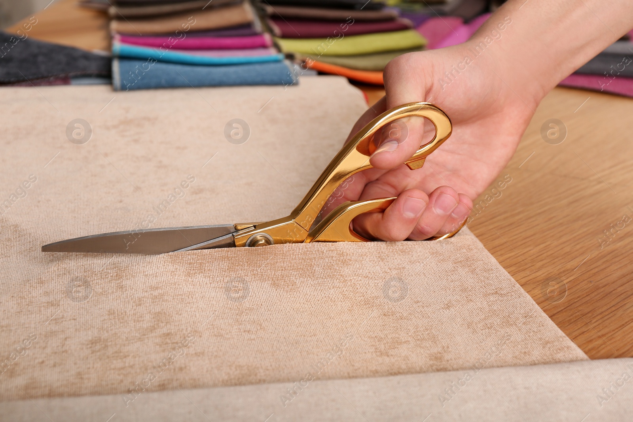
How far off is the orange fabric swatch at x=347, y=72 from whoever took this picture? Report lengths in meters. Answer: 0.610 m.
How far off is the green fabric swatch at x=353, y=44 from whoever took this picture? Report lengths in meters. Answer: 0.650 m.
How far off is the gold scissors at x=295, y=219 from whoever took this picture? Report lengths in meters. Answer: 0.396 m.
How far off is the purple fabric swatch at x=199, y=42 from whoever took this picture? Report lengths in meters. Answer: 0.633 m.
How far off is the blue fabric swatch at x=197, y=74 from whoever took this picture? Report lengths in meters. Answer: 0.574 m.
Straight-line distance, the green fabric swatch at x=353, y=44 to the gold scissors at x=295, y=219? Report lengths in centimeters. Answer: 30.3 cm.
